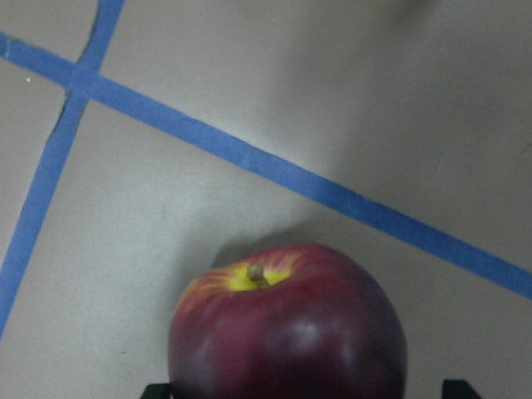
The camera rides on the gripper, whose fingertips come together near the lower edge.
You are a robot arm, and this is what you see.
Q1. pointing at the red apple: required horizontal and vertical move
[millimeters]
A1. left: 6 mm, then up: 23 mm

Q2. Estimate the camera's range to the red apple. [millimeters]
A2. 127 mm

